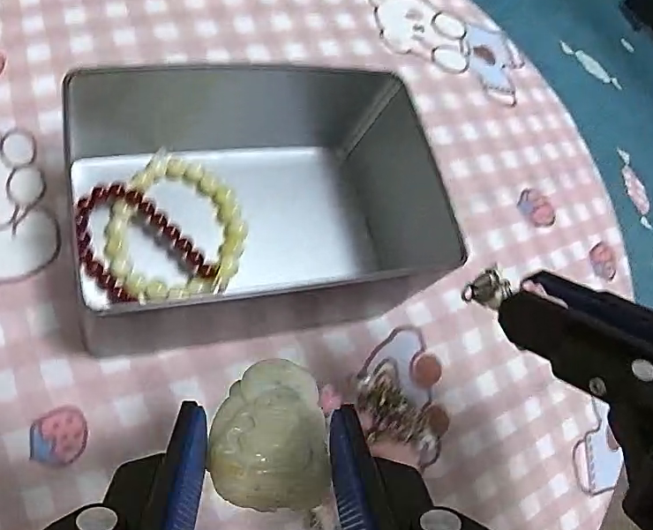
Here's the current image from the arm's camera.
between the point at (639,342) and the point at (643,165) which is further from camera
the point at (643,165)
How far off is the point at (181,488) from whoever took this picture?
0.086 metres
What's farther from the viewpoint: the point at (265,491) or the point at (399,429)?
the point at (399,429)
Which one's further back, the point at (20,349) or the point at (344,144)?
the point at (344,144)
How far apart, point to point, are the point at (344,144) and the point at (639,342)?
0.187 metres
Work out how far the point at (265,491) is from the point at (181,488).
0.039 metres
